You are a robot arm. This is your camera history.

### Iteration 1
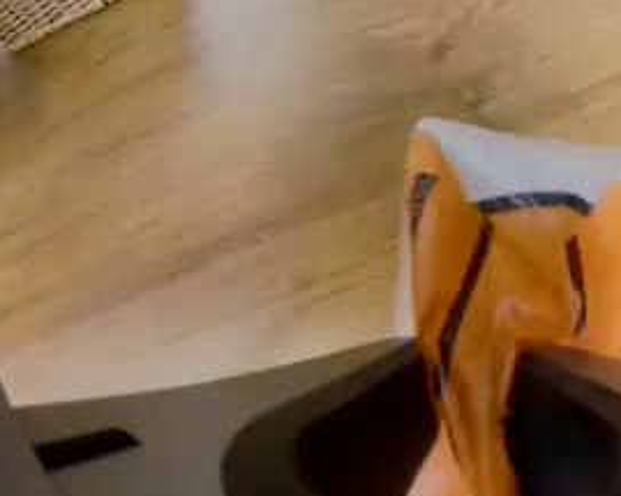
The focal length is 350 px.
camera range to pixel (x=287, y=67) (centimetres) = 16
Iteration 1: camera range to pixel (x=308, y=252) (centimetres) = 15

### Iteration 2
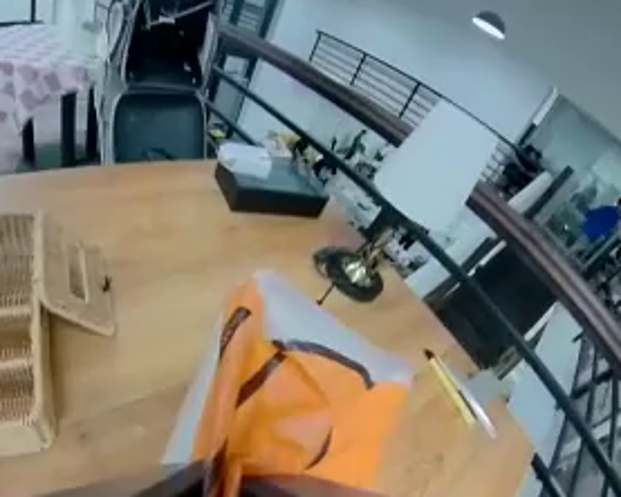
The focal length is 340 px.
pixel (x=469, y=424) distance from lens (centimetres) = 60
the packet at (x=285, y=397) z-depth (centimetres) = 10
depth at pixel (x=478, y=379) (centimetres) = 67
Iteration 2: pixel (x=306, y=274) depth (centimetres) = 69
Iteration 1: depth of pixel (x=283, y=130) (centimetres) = 16
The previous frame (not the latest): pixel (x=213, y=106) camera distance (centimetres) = 17
